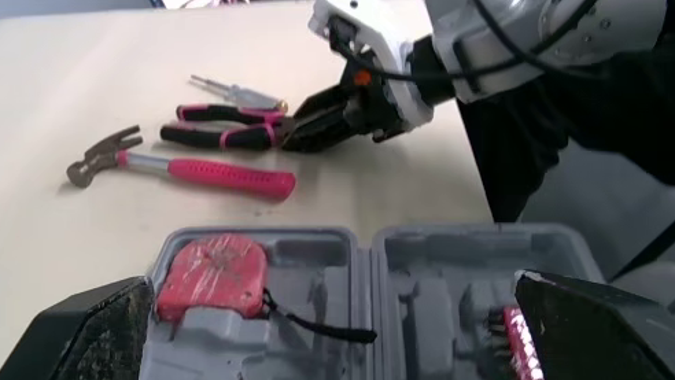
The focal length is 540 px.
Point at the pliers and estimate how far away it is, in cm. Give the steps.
Pixel: (266, 129)
Endpoints: (165, 125), (292, 129)
Size in pixels = sqrt((292 - 165)**2 + (129 - 125)**2) = 127 px
Real size ~ 10.8 cm
Depth = focal length * real size / size in pixels = 540 * 10.8 / 127 = 45.9 cm
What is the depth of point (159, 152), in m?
0.45
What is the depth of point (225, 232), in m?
0.33
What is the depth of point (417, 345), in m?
0.26
